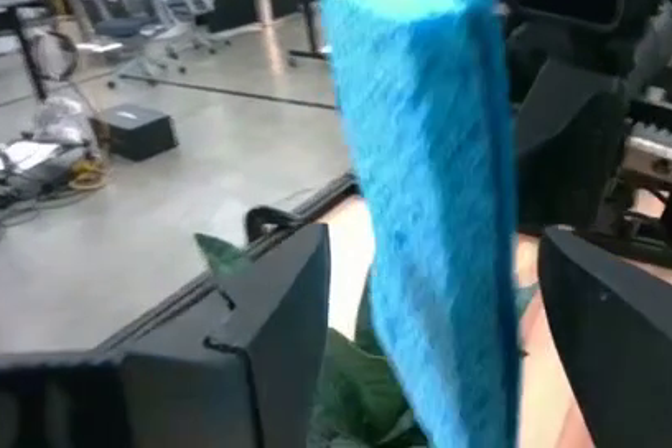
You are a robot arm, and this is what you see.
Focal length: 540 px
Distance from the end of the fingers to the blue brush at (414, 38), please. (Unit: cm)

5.0 centimeters

